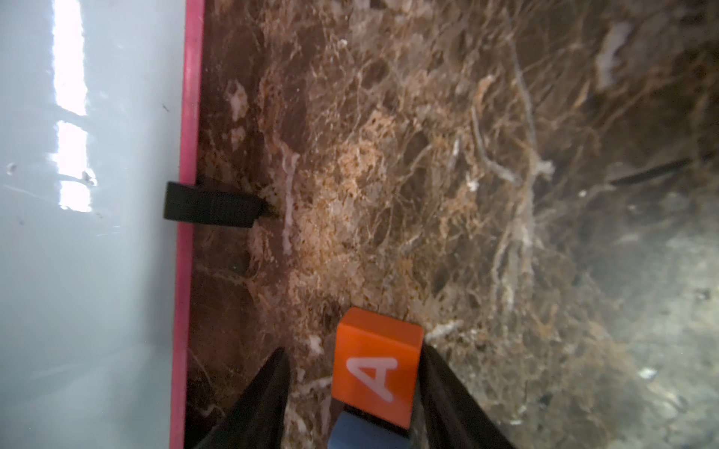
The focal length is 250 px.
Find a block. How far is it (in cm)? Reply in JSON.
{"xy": [378, 345], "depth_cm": 8.7}
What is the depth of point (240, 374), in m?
0.14
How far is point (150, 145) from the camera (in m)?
0.10
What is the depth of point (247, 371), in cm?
13.3
